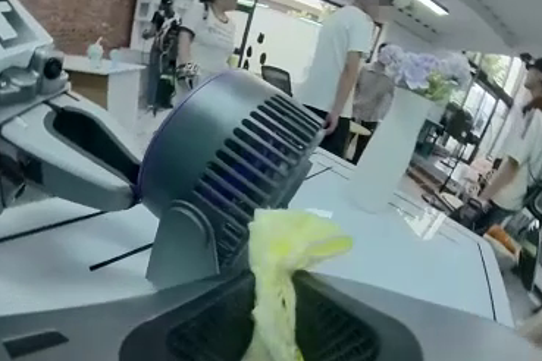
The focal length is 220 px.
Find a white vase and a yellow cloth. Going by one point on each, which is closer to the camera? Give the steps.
White vase: at (379, 170), depth ≈ 39.1 cm
Yellow cloth: at (288, 241), depth ≈ 9.9 cm
Comparison: 9.9 < 39.1
Closer: yellow cloth
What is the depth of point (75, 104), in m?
0.142
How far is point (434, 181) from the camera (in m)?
3.310
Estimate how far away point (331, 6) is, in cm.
363.2
